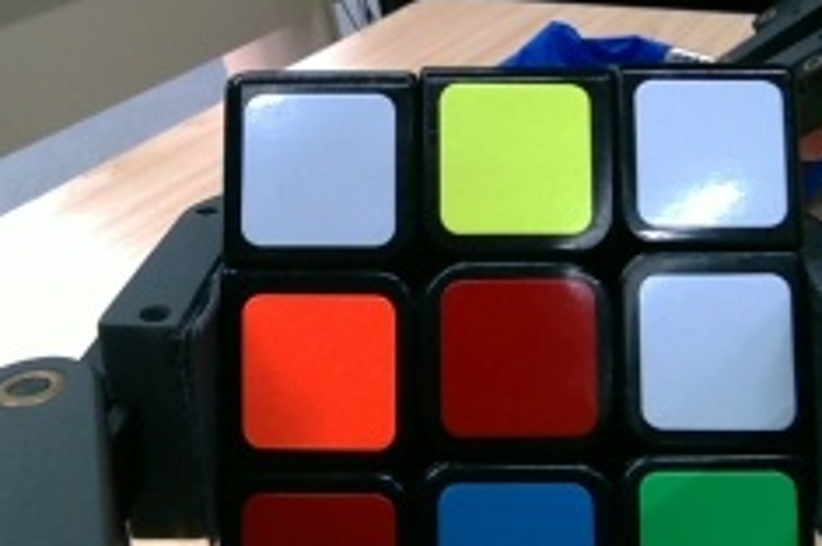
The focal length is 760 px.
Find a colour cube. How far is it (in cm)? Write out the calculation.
Position in the image: (515, 351)
Edges: (222, 356), (806, 356)
Size in the image = 806 - 222 = 584 px
True size: about 6.3 cm
Depth = focal length * true size / size in the image = 760 * 6.3 / 584 = 8.2 cm
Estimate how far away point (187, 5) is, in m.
1.70
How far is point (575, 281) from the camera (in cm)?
8.2
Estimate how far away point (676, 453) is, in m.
0.08
